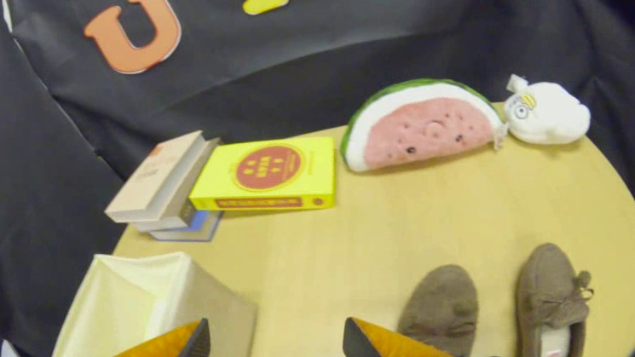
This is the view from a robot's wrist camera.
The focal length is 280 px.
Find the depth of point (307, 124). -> 0.779 m
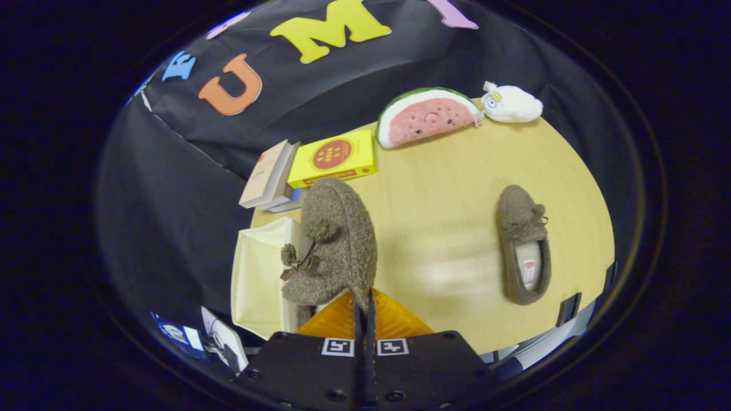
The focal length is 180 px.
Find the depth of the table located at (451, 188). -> 0.383 m
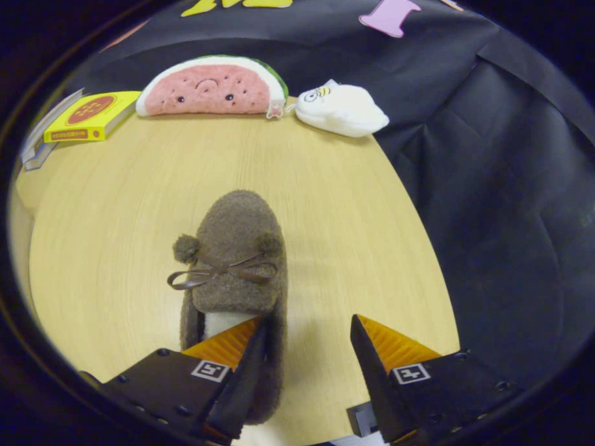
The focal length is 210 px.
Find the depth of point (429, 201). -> 0.679 m
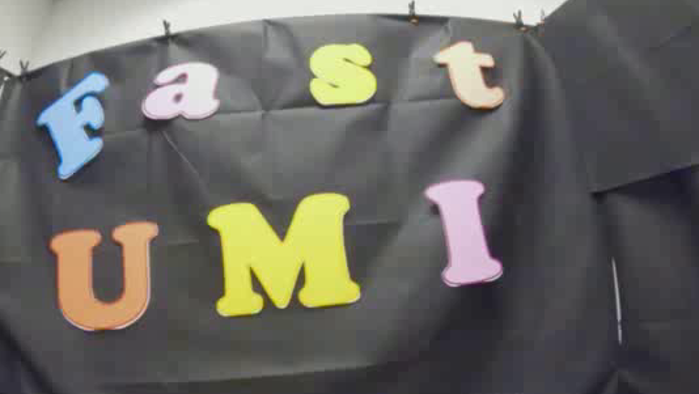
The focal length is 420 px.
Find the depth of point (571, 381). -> 0.907 m
